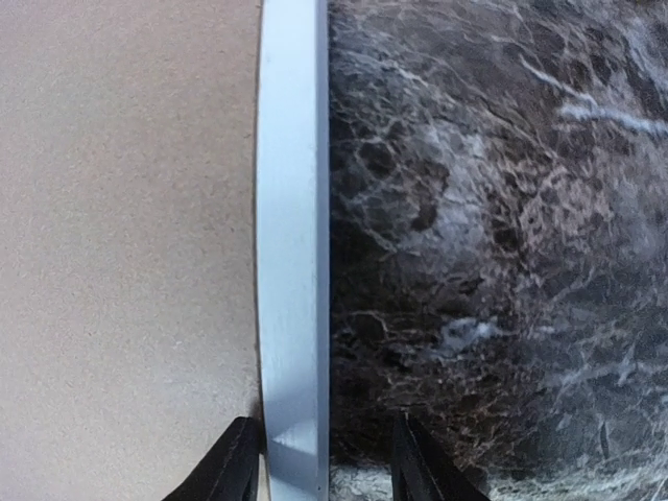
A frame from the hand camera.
Check whether the distance from the camera to point 245,57 is below 180 mm. Yes
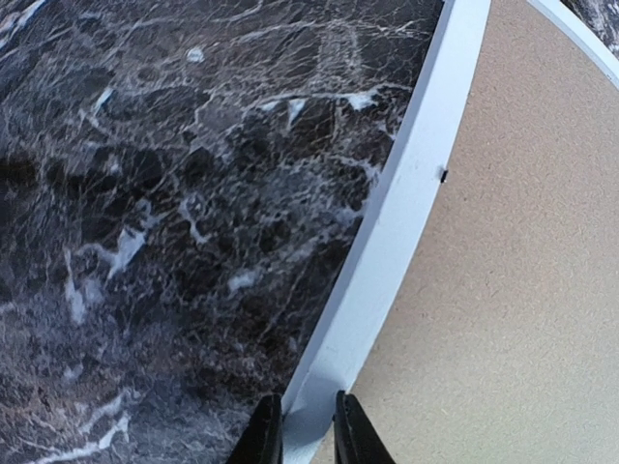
Check whether the distance from the camera to point 119,201 is below 190 mm. Yes
